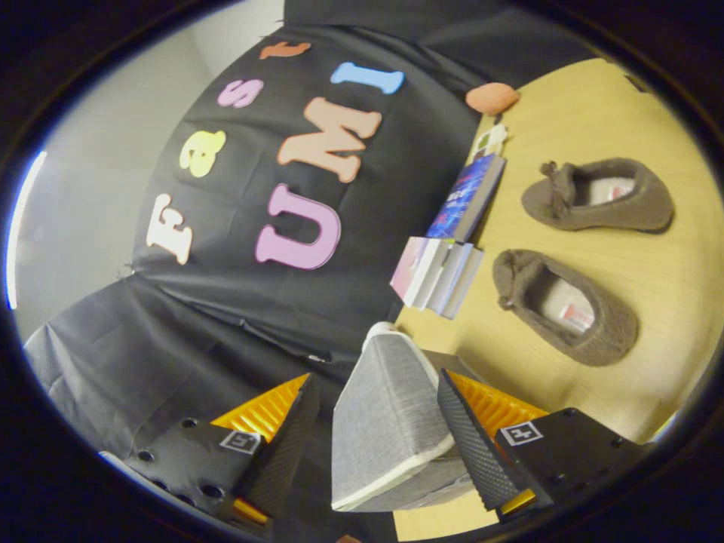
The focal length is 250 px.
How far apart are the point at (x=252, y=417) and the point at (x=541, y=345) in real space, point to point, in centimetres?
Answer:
30.8 cm.
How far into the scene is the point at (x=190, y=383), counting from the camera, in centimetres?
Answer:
61.4 cm.
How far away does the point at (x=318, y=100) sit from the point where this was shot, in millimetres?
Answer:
756 mm.
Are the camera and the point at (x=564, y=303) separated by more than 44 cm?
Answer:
No.
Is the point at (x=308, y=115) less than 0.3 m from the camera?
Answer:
No.
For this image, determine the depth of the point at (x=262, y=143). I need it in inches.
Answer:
31.4 in.
